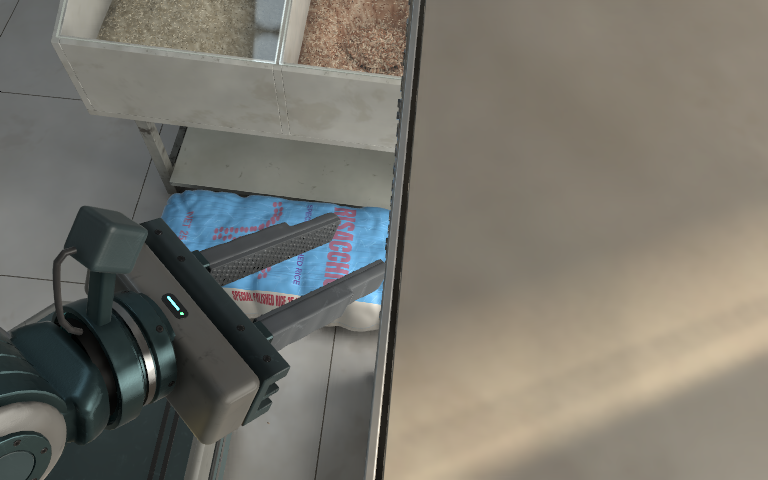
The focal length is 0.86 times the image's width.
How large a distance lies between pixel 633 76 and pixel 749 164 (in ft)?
0.220

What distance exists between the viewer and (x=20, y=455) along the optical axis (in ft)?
0.943

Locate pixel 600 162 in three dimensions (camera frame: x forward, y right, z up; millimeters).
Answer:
(298, 97, 35)

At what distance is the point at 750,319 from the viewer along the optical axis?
10.39 inches

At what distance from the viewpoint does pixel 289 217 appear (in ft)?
5.435

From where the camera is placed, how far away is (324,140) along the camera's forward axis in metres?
1.376

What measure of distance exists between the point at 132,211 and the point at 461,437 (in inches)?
70.18

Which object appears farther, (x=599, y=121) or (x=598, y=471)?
(x=599, y=121)

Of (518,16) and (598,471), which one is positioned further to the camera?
(518,16)

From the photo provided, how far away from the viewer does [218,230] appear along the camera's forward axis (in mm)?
1638

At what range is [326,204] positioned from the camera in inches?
66.59

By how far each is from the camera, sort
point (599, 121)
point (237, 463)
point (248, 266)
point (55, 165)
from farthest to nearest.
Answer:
point (55, 165), point (237, 463), point (248, 266), point (599, 121)

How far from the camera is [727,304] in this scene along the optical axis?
267mm

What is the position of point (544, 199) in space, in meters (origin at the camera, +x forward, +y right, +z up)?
(0.287, 0.069, 0.017)

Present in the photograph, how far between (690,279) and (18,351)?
308mm

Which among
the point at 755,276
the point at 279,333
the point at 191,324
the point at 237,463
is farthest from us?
the point at 237,463

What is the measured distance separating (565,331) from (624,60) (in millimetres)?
150

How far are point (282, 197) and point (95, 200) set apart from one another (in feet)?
1.786

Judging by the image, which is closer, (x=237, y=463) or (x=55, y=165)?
(x=237, y=463)

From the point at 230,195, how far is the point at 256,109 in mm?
425

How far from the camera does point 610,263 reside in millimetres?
274

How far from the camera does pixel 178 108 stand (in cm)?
134.3

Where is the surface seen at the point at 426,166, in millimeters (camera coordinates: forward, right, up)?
(293, 19, 32)
